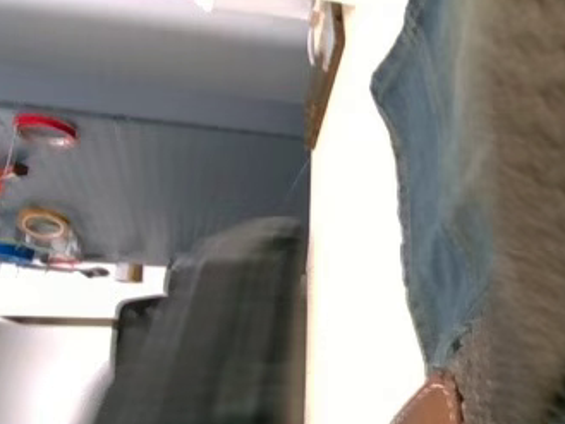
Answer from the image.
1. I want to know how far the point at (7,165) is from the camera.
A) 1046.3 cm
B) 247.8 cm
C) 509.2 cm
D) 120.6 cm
D) 120.6 cm
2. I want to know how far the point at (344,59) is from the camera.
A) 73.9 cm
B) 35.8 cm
A) 73.9 cm
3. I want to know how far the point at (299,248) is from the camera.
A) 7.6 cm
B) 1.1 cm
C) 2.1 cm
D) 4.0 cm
A) 7.6 cm
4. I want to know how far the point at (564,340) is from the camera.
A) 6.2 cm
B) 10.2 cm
A) 6.2 cm
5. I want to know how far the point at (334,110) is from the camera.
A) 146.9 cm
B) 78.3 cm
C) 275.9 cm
B) 78.3 cm
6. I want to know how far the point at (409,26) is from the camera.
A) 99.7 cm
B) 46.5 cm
B) 46.5 cm
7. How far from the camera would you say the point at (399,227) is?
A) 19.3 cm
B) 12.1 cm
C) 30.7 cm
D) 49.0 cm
D) 49.0 cm
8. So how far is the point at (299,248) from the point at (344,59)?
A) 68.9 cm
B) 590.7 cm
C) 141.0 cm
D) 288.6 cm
A) 68.9 cm
